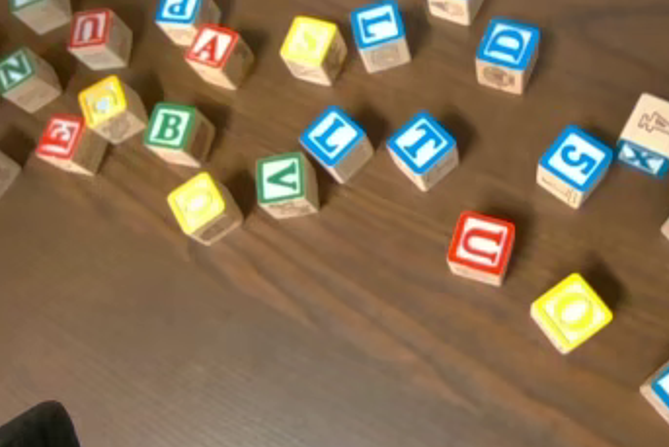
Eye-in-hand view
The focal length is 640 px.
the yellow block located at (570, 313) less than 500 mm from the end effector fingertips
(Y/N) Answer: Y
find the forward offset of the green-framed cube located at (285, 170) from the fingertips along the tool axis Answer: 280 mm
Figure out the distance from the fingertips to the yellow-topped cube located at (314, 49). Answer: 335 mm
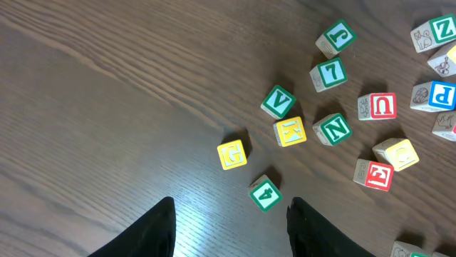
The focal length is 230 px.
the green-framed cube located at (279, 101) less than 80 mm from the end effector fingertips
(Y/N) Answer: N
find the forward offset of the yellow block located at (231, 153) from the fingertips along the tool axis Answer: 166 mm
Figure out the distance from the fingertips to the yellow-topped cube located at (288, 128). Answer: 196 mm
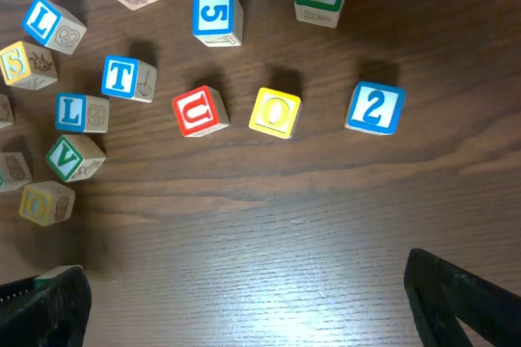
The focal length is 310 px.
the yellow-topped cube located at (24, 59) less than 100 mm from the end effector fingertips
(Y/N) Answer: N
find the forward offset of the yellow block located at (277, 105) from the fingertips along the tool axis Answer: 144 mm
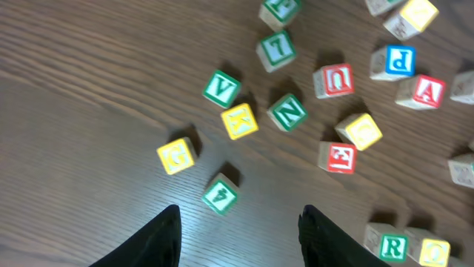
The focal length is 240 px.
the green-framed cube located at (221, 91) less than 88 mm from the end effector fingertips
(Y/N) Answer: N
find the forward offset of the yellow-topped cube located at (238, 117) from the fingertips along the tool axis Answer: 161 mm
